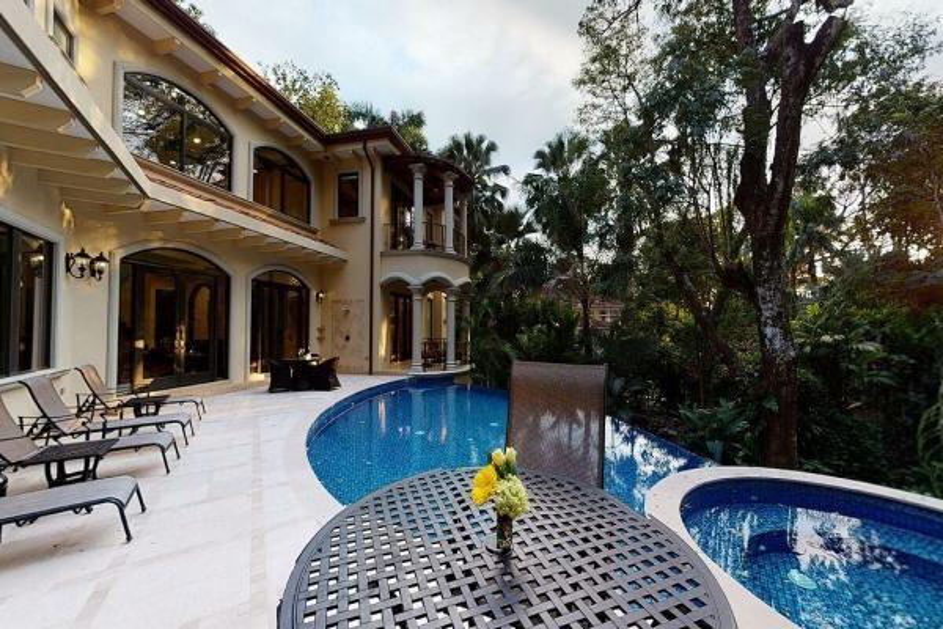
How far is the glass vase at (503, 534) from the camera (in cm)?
193.5
